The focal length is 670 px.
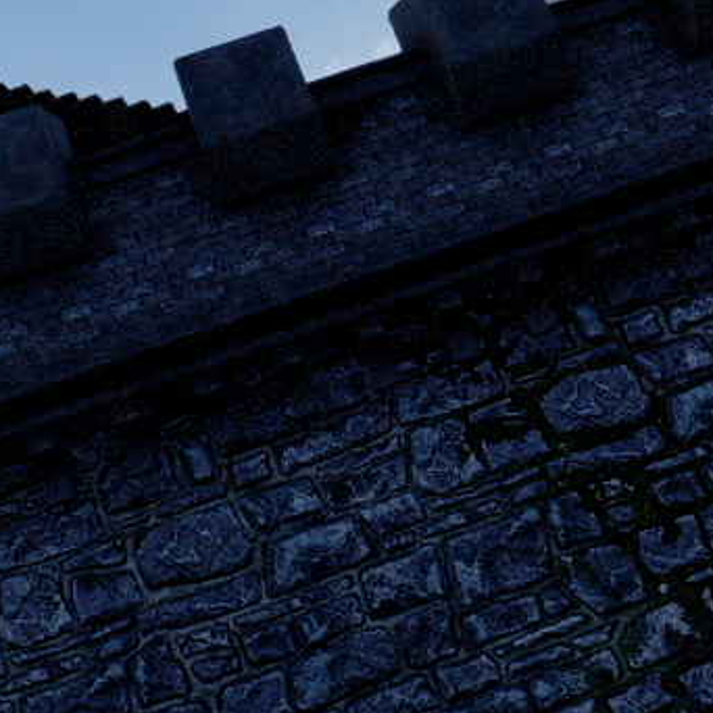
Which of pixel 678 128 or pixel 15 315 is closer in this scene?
pixel 15 315

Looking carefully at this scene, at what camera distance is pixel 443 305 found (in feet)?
25.9

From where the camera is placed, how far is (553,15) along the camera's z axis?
854 centimetres

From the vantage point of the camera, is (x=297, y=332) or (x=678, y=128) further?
(x=678, y=128)

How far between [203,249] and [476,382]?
142 inches

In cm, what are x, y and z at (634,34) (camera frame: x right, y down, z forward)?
(341, -403, 851)

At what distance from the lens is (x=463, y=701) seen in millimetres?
7615

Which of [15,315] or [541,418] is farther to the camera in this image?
[541,418]

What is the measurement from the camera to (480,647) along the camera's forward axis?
772 centimetres

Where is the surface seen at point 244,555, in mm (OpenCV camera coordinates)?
(-1308, 2260, 7646)

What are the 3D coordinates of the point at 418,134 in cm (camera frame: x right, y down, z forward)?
(71, -271, 808)

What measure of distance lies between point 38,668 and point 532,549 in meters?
5.72

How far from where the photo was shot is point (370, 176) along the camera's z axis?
26.1ft

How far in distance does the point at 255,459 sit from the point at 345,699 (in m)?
2.78

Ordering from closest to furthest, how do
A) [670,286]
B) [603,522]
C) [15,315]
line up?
1. [15,315]
2. [603,522]
3. [670,286]

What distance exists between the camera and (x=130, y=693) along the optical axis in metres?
7.32

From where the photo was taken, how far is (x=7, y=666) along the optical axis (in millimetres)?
7242

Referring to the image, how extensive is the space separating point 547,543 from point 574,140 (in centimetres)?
476

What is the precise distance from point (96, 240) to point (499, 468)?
17.8 feet

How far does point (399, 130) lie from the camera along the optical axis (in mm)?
8068

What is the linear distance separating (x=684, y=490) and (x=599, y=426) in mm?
1179

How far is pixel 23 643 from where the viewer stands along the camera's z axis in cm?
729

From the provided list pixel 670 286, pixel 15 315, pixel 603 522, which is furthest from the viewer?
pixel 670 286
